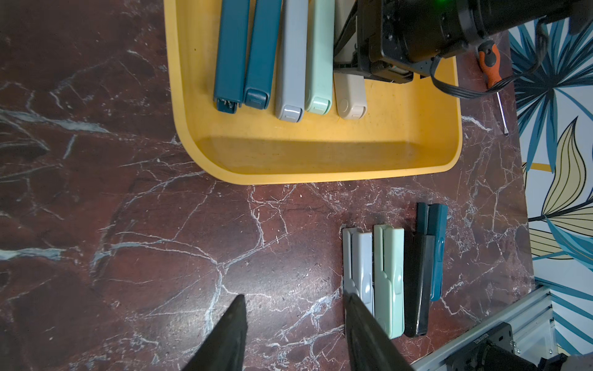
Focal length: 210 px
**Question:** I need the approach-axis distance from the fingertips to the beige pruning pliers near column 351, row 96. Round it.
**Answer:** 21 cm ahead.

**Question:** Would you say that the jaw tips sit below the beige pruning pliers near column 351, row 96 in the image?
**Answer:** Yes.

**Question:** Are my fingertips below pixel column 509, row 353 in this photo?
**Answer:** No.

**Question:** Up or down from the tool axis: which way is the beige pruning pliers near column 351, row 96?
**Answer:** Shift up.

